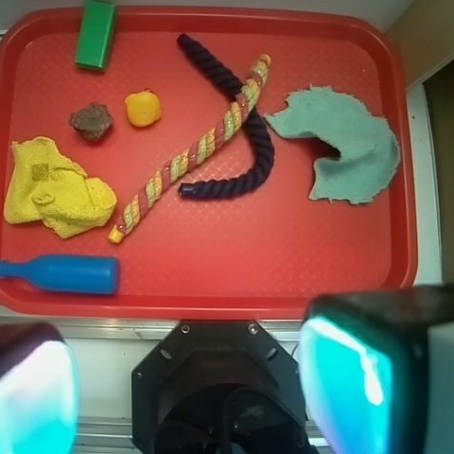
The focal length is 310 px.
<question>Measure the width of the rock from the image.</question>
<answer>0.033 meters</answer>
<question>I'd like to know the width of the yellow-orange toy.</question>
<answer>0.031 meters</answer>
<question>Find the distance between the yellow cloth and the camera.</question>
<answer>0.258 meters</answer>
<question>Estimate the camera's range to the rock.</question>
<answer>0.274 meters</answer>
